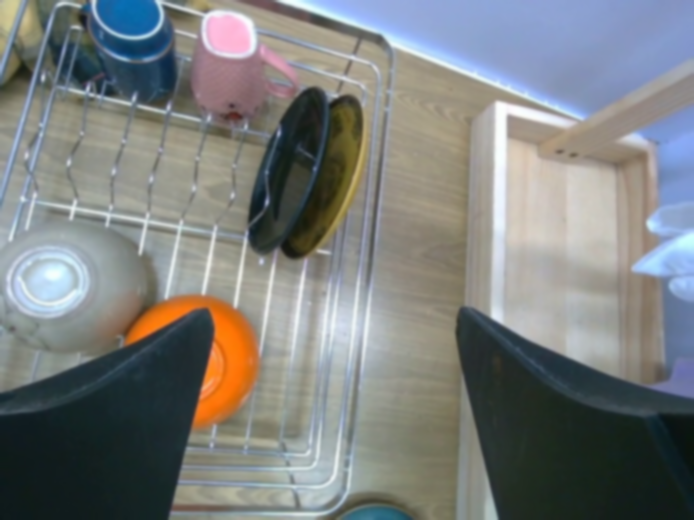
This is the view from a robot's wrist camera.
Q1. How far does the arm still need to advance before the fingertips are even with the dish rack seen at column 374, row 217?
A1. 9.0 in.

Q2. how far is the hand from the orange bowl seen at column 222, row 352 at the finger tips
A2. 8.5 in.

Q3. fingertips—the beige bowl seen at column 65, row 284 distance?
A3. 10.0 in.

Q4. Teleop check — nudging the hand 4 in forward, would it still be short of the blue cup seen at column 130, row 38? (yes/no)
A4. Yes.

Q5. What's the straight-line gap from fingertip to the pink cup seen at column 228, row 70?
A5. 11.0 in.

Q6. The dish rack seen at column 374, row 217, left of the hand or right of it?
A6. Right.

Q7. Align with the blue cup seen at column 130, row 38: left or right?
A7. Left.

